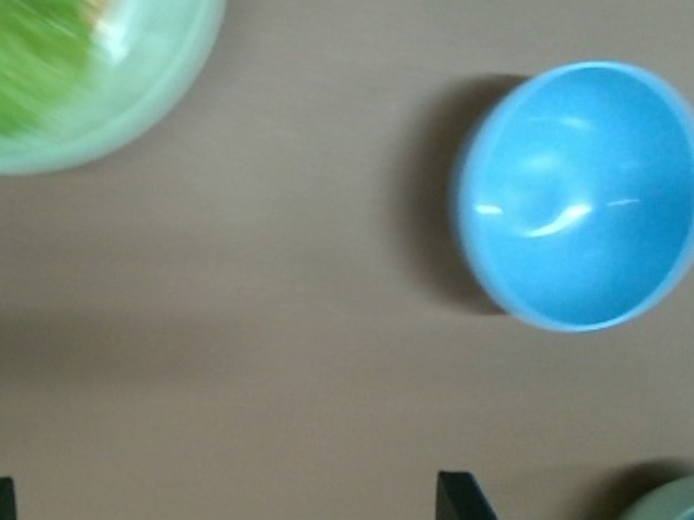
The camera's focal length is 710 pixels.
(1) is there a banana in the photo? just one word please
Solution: no
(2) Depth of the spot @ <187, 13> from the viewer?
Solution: Maybe 13.0in.
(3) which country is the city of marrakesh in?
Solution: morocco
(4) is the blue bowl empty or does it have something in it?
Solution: the blue bowl is empty.
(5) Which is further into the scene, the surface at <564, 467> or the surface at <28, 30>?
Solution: The surface at <564, 467> is further away.
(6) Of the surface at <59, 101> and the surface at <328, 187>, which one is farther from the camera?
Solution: The surface at <328, 187> is farther.
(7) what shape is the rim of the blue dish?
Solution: round, like a circle
